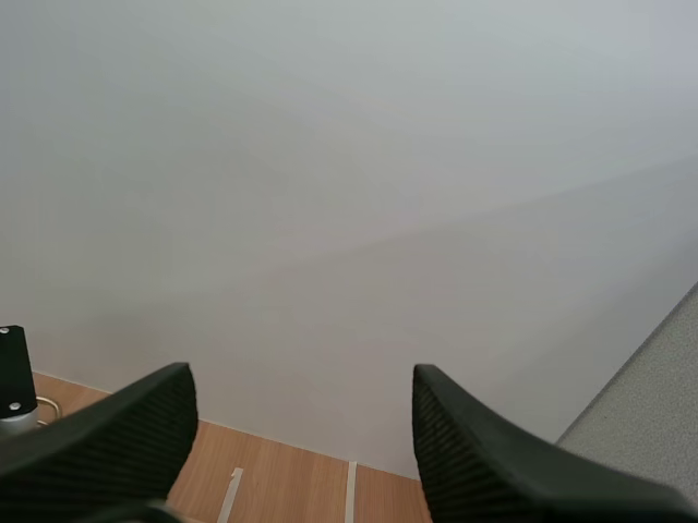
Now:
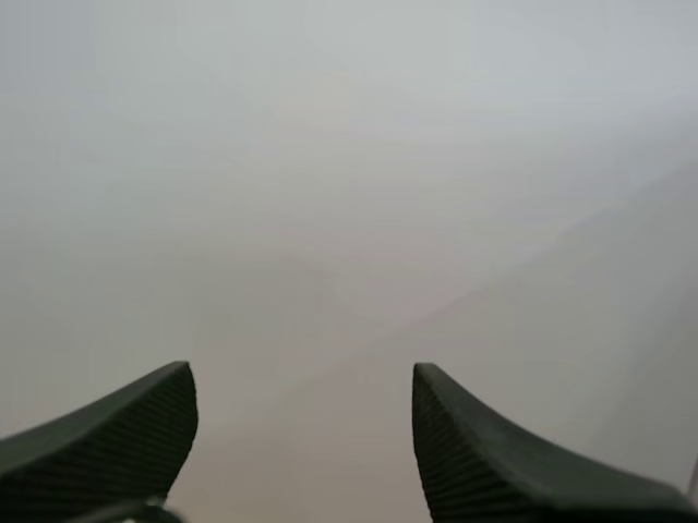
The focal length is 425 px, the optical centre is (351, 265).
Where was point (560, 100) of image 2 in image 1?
[625, 46]
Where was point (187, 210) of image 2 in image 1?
[135, 32]
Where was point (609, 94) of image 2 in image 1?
[682, 57]
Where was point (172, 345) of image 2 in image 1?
[94, 193]
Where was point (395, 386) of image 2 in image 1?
[332, 301]
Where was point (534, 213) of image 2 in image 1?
[539, 169]
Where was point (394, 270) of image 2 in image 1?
[368, 185]
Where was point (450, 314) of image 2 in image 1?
[412, 248]
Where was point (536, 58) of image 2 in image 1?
out of view
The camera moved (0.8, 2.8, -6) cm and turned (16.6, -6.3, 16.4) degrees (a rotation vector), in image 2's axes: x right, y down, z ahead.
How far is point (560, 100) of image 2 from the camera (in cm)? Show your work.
In image 1: (625, 46)
Lens distortion: small
Corrected for the turn = (625, 46) rotated by (-16.6, 6.3, -16.4) degrees = (602, 106)
Shift in x = 602 - 560 = 42 px
Pixels from centre = 602 - 351 = 251 px
Depth = (focal length * move right - pixels from centre * move ahead) / shift = (425 * 0.8 - 251 * (-6)) / 42 = (340 - (-1506)) / 42 = 1846 / 42 = 44.0 cm
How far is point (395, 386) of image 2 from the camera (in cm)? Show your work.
In image 1: (332, 301)
Lens distortion: small
Corrected for the turn = (332, 301) rotated by (-16.6, 6.3, -16.4) degrees = (409, 428)
Shift in y = 428 - 386 = 42 px
Pixels from centre = 428 - 265 = 163 px
Depth = (focal length * move down - pixels from centre * move ahead) / shift = (425 * 2.8 - 163 * (-6)) / 42 = (1190 - (-978)) / 42 = 2168 / 42 = 51.6 cm
